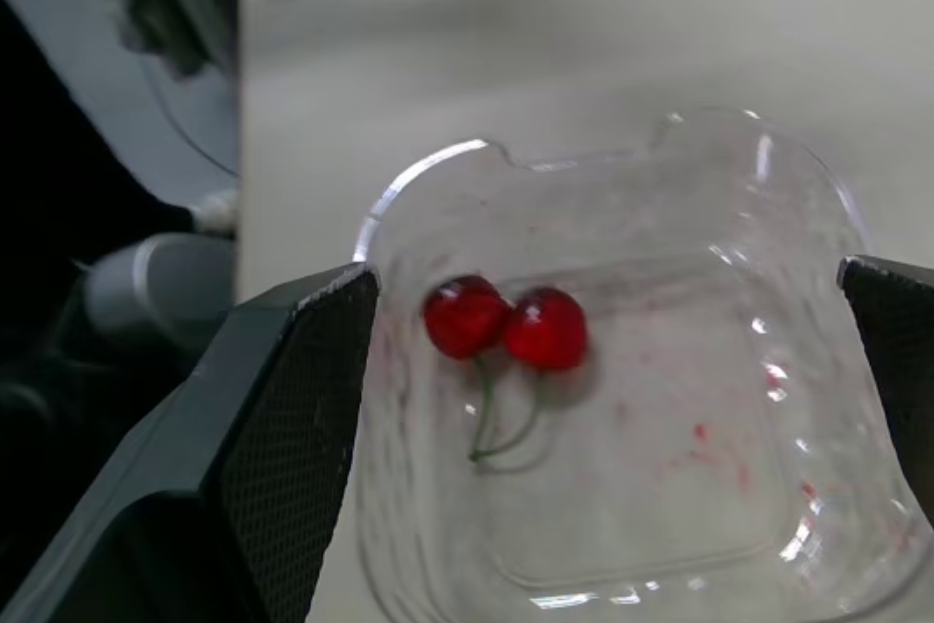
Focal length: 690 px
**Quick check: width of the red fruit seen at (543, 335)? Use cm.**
Maybe 2.9 cm.

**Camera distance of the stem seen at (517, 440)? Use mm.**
Looks like 249 mm.

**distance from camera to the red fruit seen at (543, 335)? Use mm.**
Roughly 245 mm from the viewpoint.

